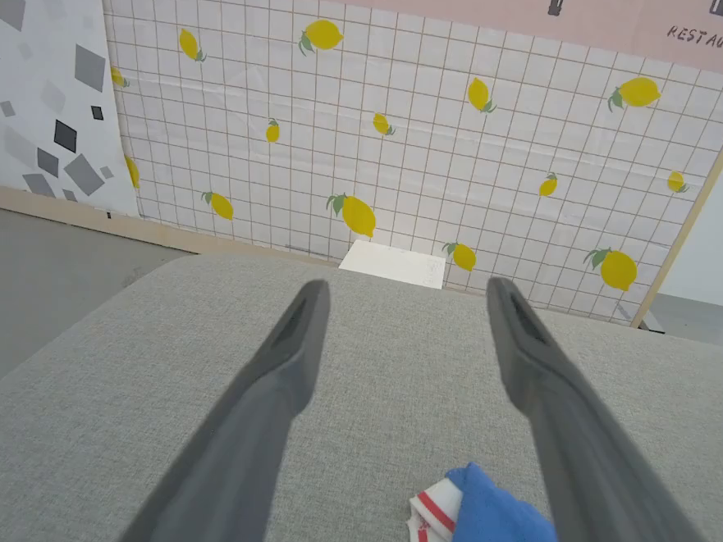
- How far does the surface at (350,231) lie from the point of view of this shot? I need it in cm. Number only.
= 96.5
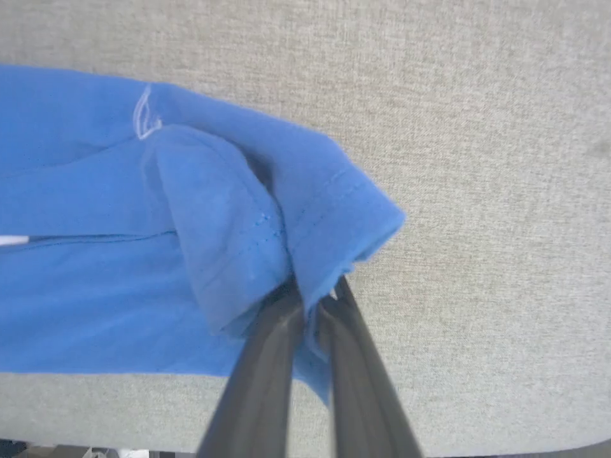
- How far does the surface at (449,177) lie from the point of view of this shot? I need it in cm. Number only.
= 14.8
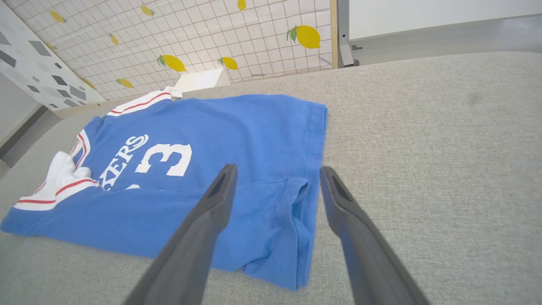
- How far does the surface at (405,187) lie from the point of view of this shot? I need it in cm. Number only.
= 19.2
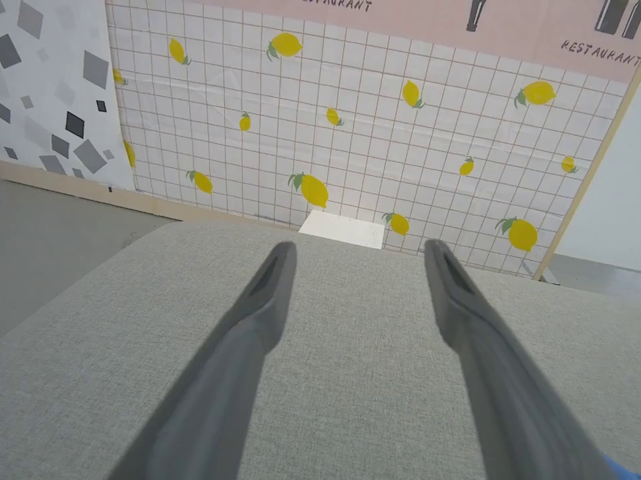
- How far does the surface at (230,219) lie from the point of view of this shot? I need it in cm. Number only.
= 106.1
